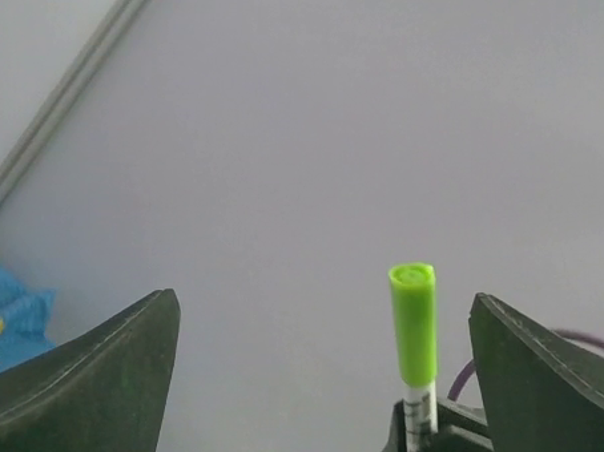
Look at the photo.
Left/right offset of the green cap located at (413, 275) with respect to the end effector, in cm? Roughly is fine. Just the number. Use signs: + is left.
-2
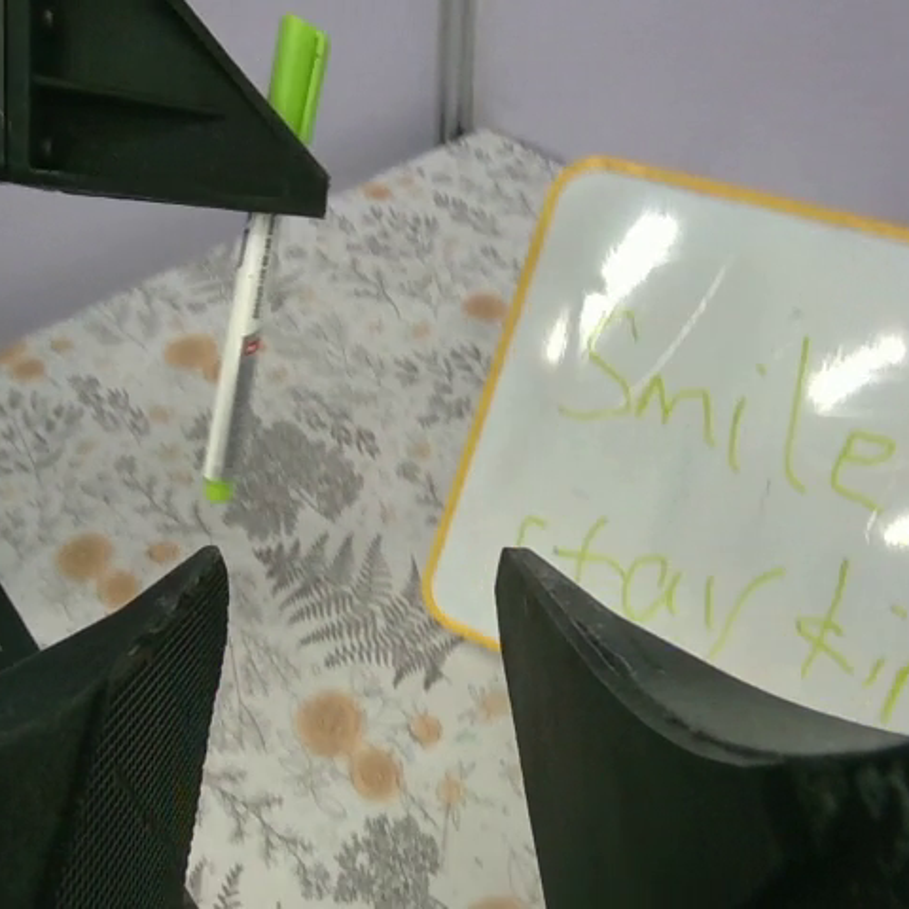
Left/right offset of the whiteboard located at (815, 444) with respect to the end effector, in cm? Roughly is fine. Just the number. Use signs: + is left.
-22
